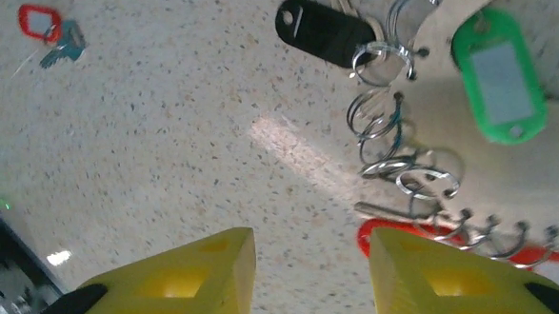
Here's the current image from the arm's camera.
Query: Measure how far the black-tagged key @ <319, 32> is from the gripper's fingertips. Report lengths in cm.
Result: The Euclidean distance from the gripper fingertips to the black-tagged key @ <319, 32> is 9.7 centimeters.
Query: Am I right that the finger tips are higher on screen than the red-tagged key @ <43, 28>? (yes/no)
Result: No.
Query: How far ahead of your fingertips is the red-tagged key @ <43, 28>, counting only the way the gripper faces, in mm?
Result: The forward offset of the red-tagged key @ <43, 28> from the gripper's fingertips along the gripper's pointing direction is 181 millimeters.
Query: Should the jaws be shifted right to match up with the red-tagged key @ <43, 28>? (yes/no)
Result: no
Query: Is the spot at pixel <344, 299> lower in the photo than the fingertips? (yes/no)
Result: Yes.
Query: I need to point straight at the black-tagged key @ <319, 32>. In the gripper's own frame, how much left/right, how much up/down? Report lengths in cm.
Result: To line the gripper up with the black-tagged key @ <319, 32> in its own frame, it should move 0.4 centimeters to the right and 2.9 centimeters up.
